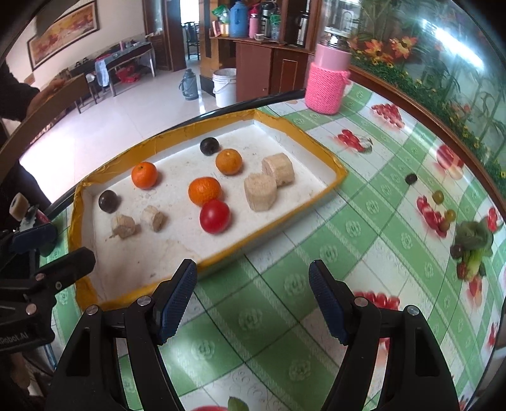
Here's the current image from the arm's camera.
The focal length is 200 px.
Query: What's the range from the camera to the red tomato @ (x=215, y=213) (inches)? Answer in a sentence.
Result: Relative to the camera, the red tomato @ (x=215, y=213) sits at a depth of 6.9 in.
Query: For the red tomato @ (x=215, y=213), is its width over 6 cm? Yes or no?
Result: No
